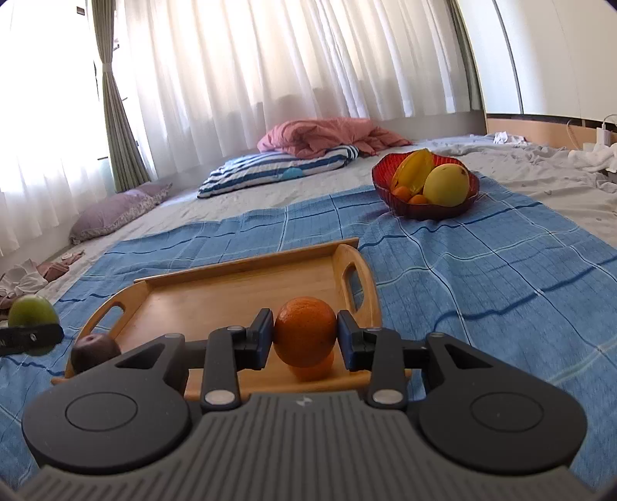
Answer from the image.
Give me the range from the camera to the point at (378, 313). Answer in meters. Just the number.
0.231

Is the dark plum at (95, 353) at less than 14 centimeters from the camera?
Nope

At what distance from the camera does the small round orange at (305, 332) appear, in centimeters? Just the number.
12.3

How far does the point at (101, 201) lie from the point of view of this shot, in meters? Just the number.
1.321

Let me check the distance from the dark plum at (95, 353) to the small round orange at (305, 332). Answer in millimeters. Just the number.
248

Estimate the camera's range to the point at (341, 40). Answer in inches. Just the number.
54.6

